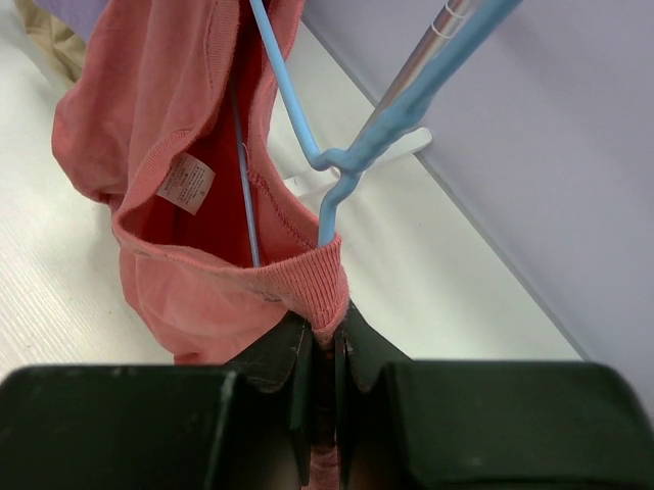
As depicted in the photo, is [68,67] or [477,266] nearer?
[68,67]

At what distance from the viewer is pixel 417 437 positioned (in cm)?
3.4

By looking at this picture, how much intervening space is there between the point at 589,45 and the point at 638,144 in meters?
0.134

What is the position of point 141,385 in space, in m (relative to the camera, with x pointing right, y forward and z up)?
(-0.015, 0.033, -0.012)

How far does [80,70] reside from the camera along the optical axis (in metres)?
0.465

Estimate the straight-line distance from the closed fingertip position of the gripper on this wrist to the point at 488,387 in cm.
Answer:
11.8

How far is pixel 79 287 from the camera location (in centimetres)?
41.0

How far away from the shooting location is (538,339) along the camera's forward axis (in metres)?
0.633

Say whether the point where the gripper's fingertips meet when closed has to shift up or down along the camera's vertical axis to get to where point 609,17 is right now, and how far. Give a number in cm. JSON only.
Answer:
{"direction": "up", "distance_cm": 27.2}

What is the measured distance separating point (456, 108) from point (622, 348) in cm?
46.4

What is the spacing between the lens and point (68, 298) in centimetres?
40.3

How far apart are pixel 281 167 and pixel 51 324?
0.327m

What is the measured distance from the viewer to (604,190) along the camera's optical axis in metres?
0.534

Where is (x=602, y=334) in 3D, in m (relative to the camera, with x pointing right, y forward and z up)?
(0.451, 0.644, -0.147)

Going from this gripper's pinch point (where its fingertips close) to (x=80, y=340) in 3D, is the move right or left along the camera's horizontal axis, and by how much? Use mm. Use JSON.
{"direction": "left", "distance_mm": 240}

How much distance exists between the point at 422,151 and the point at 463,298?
26.4cm

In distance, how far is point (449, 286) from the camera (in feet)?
1.974

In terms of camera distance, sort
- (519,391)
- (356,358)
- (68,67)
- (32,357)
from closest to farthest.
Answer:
(519,391) → (356,358) → (32,357) → (68,67)

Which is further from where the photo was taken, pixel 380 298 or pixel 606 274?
pixel 606 274

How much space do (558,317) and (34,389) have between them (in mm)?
775

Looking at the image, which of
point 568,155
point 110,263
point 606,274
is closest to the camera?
point 110,263

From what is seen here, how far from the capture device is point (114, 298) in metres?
0.420

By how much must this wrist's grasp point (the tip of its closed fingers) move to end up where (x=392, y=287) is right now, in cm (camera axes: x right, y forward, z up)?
(9.7, 41.3, -4.1)

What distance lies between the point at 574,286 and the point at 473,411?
72.1 cm

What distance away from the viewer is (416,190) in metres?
0.649

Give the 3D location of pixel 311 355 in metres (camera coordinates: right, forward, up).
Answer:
(-0.003, 0.101, -0.028)

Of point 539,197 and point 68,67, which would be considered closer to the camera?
point 68,67
